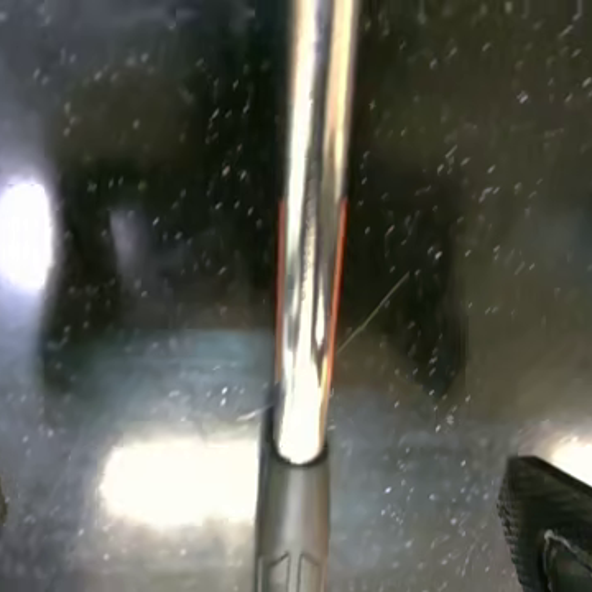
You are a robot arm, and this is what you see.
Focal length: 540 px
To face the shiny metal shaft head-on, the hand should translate 8 millimeters right and 43 millimeters up.
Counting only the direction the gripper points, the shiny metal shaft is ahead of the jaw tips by 7 millimeters.
